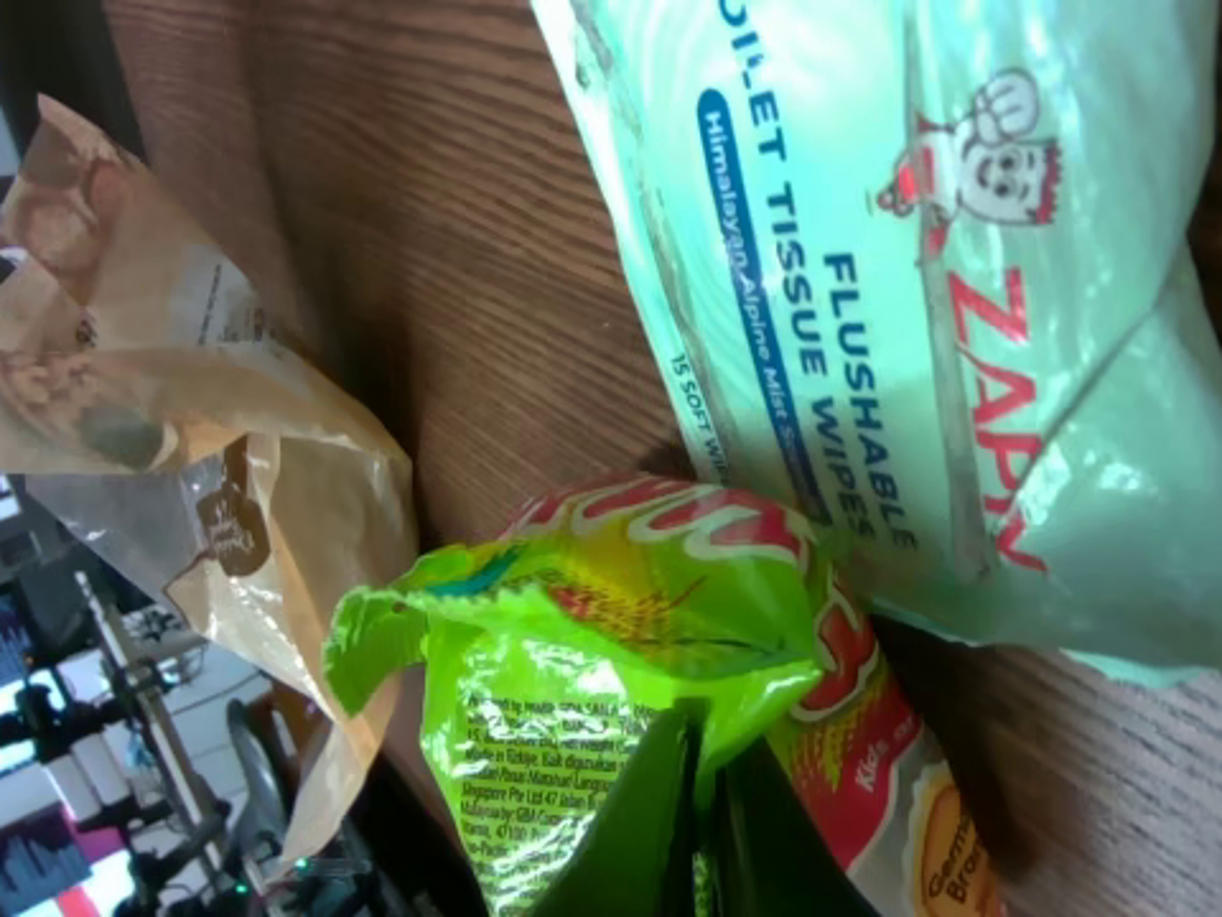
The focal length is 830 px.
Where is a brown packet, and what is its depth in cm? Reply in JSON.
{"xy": [103, 421], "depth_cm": 15.5}
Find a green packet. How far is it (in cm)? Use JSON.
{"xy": [899, 169], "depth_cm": 6.8}
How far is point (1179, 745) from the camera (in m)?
0.100
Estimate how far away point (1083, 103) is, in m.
0.057
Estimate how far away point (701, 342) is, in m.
0.100
